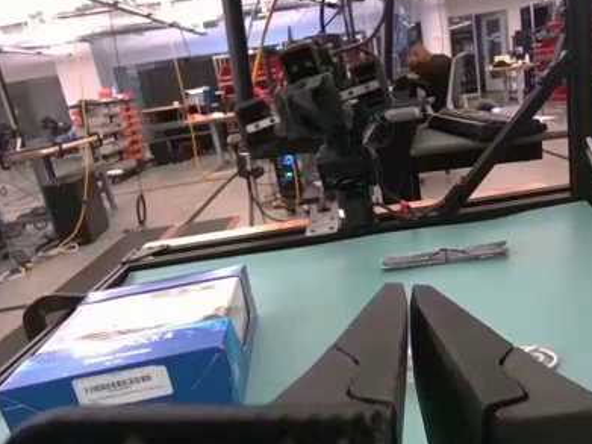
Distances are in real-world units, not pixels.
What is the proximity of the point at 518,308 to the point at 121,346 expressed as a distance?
394mm

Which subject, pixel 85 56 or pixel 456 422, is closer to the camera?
pixel 456 422

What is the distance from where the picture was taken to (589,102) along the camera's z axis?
0.690 meters

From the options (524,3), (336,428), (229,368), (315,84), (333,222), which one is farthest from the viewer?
(524,3)

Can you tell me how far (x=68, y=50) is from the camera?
5205 millimetres

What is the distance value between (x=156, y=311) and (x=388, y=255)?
34.3 cm

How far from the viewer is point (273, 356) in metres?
0.513

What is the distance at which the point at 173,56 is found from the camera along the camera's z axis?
5.216m

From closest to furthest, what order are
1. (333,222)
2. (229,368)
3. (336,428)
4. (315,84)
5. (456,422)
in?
1. (336,428)
2. (456,422)
3. (229,368)
4. (315,84)
5. (333,222)

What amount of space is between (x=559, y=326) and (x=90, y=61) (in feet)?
18.421

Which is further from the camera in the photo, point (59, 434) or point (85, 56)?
point (85, 56)

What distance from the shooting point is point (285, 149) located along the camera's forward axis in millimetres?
627

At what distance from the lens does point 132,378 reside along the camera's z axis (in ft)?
1.400

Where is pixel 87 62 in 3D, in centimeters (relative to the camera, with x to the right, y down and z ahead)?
(-209.1, -161.3, 526.1)

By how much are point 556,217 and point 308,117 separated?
0.432 m

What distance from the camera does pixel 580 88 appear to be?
68.6 cm

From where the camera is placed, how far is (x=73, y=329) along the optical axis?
50.9 centimetres

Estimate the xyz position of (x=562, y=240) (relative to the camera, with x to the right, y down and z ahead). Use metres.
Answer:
(0.376, 0.026, 0.648)

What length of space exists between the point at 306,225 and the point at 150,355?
468mm

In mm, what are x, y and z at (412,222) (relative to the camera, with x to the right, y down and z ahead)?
(194, 0, 796)

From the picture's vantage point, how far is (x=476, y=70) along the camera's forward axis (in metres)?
4.680

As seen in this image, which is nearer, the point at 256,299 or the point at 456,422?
the point at 456,422

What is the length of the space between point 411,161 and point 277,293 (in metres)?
0.474
